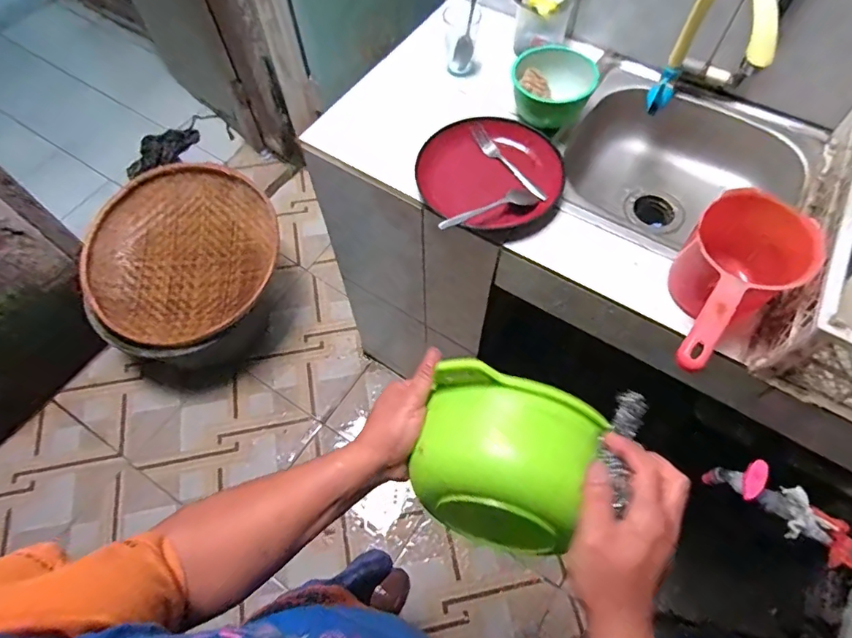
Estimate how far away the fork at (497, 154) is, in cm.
76.8
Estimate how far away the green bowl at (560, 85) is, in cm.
80.5
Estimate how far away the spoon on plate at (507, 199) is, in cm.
70.9
